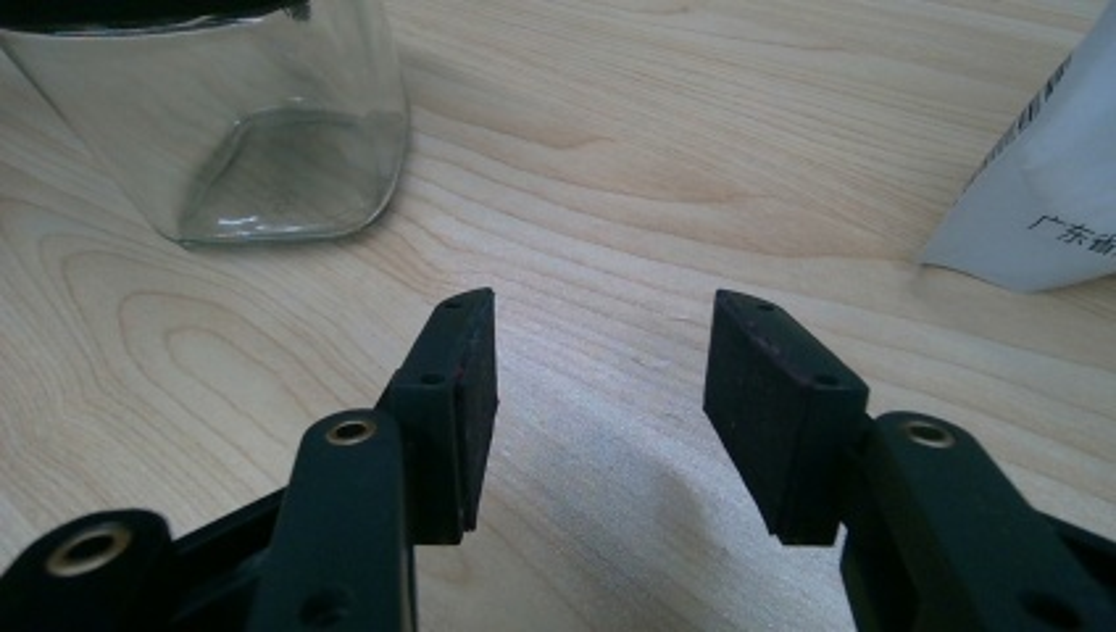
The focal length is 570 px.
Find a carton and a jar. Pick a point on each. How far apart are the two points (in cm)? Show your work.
Carton: at (1040, 185), depth ≈ 12.5 cm
Jar: at (248, 119), depth ≈ 13.4 cm
Offset in the image plane ≈ 18.0 cm
Depth offset = 13.4 - 12.5 = 0.9 cm
Distance = √(offset in the image plane² + depth offset²) = √(18.0² + 0.9²) = 18.0 cm
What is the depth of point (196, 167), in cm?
14.2
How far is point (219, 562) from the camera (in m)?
0.06
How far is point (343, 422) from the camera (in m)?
0.07
